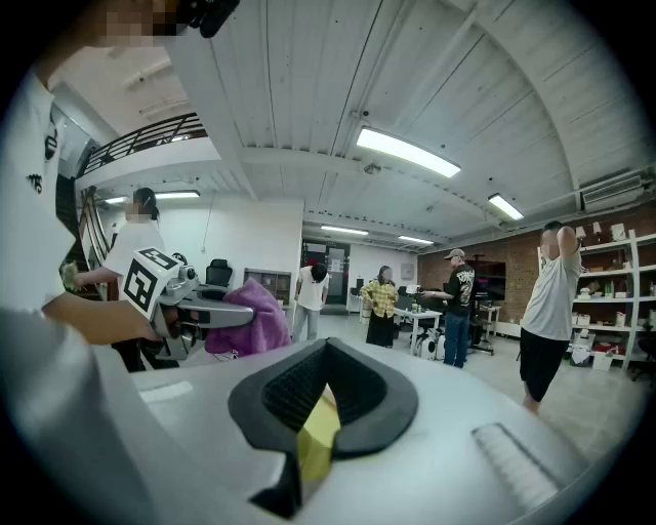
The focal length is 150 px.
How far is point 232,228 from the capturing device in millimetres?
2669

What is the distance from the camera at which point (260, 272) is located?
2640 millimetres

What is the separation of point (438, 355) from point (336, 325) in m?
2.415

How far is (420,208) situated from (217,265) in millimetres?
4151

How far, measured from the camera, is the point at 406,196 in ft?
8.462

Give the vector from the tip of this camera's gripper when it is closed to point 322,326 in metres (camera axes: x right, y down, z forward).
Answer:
(-0.165, 1.498, 3.524)

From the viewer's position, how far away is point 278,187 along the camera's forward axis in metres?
2.626

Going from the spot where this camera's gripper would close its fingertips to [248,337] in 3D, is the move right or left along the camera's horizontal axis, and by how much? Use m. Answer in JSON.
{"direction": "left", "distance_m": 0.106}

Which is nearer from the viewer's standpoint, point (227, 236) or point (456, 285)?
point (456, 285)

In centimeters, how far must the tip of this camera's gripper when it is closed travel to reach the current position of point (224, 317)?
14.6

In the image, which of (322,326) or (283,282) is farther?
(322,326)

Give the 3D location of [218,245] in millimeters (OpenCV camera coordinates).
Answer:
(-2098, -329, 2588)

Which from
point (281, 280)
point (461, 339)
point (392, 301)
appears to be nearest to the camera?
point (461, 339)

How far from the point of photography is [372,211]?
339.6 centimetres

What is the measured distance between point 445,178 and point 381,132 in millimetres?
1608

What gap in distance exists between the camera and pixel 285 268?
2774mm

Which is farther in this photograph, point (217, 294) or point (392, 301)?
point (392, 301)

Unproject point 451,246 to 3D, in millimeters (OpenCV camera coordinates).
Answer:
(3966, -531, 4295)

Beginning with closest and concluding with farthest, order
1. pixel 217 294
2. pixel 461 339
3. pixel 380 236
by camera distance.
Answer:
1. pixel 217 294
2. pixel 461 339
3. pixel 380 236

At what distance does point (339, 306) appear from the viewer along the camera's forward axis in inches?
195.20

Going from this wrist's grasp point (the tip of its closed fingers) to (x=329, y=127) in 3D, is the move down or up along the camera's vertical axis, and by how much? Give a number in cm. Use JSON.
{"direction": "up", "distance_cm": 151.8}

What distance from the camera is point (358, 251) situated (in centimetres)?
497.9

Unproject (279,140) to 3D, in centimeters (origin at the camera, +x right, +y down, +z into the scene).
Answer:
(-61.3, -149.3, 157.2)

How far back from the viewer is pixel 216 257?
2.555m

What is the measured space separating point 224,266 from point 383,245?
14.702 ft

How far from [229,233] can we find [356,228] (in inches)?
106.32

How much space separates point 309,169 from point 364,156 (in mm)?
842
